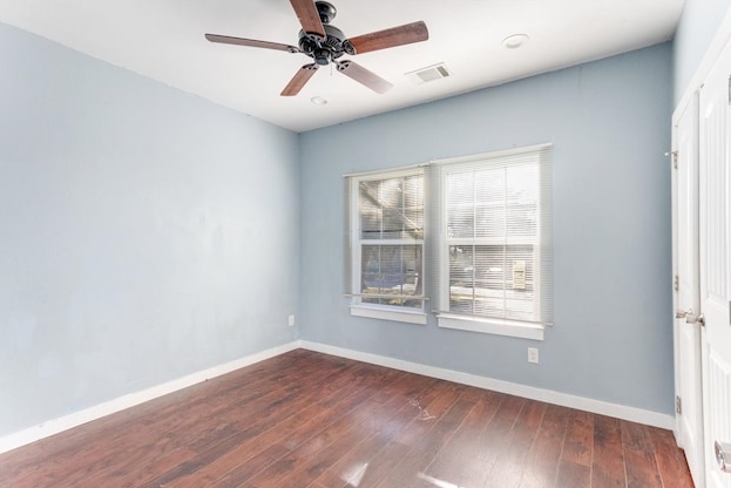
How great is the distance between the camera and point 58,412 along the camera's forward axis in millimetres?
2488

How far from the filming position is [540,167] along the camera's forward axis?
2927mm

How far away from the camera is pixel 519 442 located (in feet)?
7.54

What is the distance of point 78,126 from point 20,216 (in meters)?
0.75

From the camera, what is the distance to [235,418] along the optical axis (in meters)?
2.68

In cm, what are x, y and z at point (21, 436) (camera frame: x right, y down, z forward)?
(-224, 126, 231)

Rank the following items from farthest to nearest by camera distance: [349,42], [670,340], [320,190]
[320,190]
[670,340]
[349,42]

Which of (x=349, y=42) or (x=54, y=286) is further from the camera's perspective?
(x=54, y=286)

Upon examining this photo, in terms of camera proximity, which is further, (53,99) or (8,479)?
(53,99)

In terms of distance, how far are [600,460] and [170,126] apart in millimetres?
4074

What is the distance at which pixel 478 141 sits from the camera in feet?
10.6

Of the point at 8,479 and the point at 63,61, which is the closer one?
the point at 8,479

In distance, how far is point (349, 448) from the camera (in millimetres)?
2258

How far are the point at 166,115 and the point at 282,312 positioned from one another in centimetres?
237

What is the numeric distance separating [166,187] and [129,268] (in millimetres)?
764

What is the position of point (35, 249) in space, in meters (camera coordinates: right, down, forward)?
(-2.22, 0.04, 2.39)

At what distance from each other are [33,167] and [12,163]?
0.34 feet

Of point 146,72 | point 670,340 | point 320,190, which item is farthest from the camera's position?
point 320,190

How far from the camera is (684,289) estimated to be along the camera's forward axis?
2.05 metres

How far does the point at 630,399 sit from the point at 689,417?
0.60 m

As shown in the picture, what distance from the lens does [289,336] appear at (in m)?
4.33

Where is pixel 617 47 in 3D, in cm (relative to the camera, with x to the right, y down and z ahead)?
(180, -140, 252)

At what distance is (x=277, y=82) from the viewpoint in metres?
3.09
